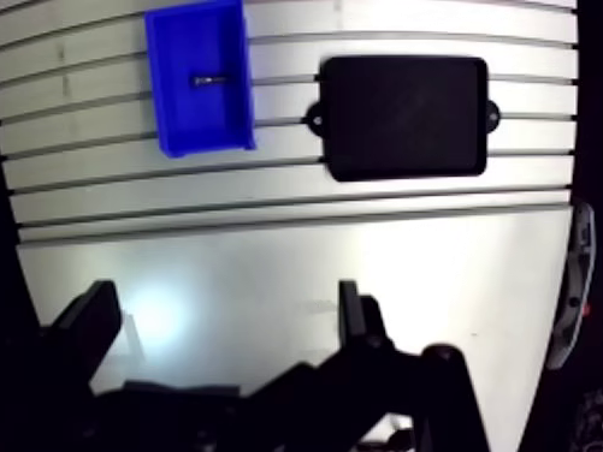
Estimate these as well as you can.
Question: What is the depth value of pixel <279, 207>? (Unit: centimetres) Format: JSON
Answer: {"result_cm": 57.8}

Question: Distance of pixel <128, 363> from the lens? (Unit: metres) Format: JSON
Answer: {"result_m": 0.637}

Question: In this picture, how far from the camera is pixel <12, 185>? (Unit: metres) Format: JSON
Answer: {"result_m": 0.547}

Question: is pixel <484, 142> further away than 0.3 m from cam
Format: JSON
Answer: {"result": true}

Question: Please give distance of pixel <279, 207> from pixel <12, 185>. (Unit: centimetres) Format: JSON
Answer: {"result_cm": 37.6}

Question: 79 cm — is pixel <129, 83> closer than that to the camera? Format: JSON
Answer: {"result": true}

